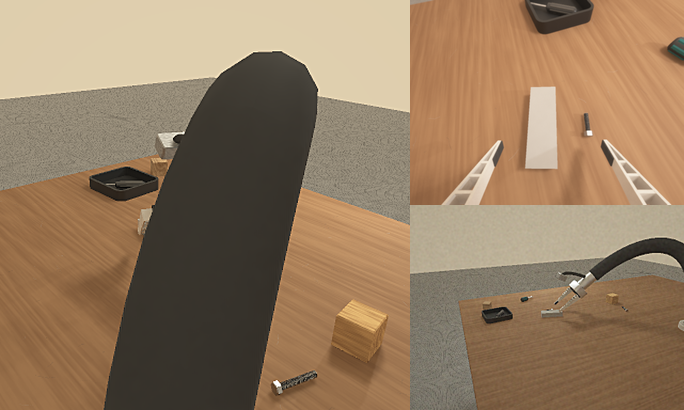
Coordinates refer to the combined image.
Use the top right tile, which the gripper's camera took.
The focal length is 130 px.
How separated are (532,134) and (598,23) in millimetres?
244

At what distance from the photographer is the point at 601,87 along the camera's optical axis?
0.183 m

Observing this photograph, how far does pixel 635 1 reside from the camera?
10.48 inches

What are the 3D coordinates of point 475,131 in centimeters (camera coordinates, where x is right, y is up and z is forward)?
(-9.3, -3.8, 16.5)

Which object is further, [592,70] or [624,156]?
[592,70]

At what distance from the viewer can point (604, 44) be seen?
21.9 cm

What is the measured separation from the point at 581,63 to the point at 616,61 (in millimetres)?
55

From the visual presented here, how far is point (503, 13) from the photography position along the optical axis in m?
0.271

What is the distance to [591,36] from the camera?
0.748ft

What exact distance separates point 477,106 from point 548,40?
0.163m

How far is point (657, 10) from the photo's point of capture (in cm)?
25.0

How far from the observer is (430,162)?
0.152m

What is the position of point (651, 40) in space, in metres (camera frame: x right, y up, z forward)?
(0.180, 0.106, 0.217)

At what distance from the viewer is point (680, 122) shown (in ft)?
0.516

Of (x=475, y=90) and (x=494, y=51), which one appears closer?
(x=475, y=90)

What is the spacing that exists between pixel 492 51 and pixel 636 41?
252 millimetres
